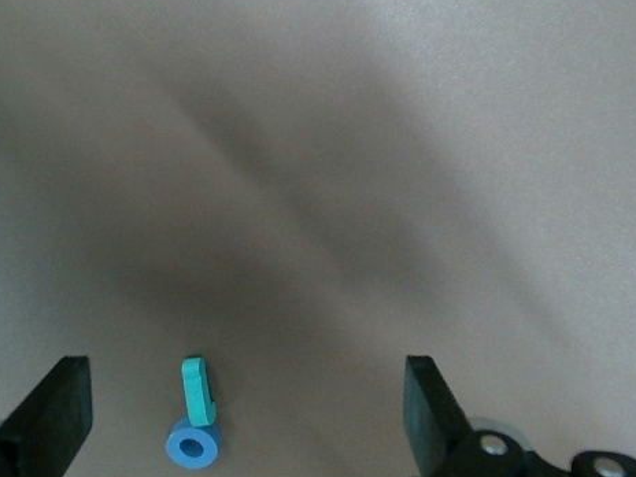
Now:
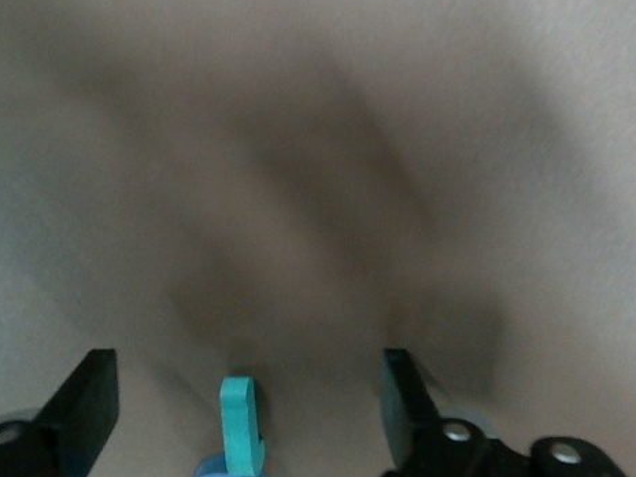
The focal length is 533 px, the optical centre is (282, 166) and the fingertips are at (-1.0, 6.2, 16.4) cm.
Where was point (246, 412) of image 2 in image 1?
[200, 381]
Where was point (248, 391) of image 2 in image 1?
[201, 367]
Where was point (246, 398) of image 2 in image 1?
[199, 372]
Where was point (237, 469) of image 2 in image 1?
[197, 421]
